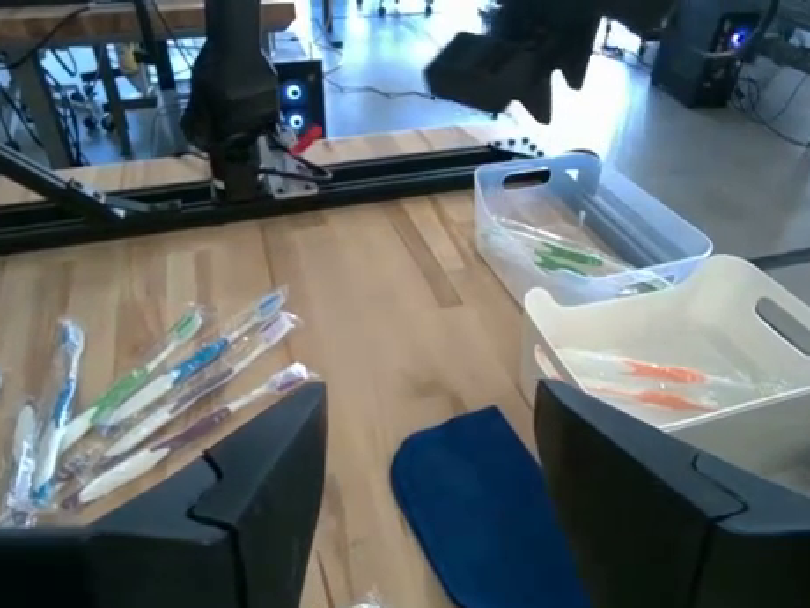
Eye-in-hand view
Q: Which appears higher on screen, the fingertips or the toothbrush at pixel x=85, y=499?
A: The fingertips.
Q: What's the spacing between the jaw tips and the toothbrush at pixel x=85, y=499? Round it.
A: 35 centimeters.
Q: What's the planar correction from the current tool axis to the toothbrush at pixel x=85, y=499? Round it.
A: 21 centimeters to the left / 19 centimeters down.
